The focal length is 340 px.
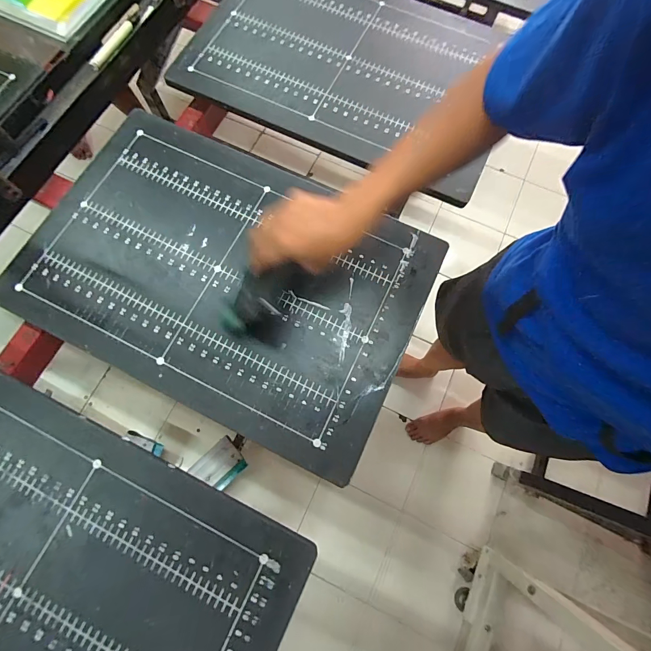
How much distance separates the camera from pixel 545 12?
0.286 m

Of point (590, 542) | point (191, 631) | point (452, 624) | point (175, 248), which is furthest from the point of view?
point (590, 542)

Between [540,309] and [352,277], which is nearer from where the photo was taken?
[540,309]

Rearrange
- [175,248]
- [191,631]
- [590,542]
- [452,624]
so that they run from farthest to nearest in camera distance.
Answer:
[590,542], [452,624], [175,248], [191,631]

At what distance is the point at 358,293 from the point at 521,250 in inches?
10.34

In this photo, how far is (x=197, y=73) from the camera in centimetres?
61.4

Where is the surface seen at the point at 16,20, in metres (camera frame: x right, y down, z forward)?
(-0.586, -0.579, 0.608)

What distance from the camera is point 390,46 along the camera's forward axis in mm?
655

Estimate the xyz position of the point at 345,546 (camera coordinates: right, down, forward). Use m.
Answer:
(0.071, 0.790, 1.235)

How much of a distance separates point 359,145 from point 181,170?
12.24 inches

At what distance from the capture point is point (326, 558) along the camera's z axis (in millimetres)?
1208

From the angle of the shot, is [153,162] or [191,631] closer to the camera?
[191,631]

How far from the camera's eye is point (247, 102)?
602mm

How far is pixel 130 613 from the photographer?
409 millimetres

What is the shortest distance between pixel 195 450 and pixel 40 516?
3.008ft

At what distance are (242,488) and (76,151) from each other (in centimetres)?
105.8

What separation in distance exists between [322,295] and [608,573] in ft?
5.364

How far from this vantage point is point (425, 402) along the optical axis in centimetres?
136.0

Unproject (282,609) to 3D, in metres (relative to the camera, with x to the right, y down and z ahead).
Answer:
(-0.052, 0.340, 0.413)

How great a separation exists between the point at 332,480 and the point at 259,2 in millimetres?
900

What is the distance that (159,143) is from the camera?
1.889 ft

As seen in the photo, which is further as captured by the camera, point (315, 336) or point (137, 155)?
point (137, 155)

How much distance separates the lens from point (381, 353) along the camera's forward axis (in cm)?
49.3
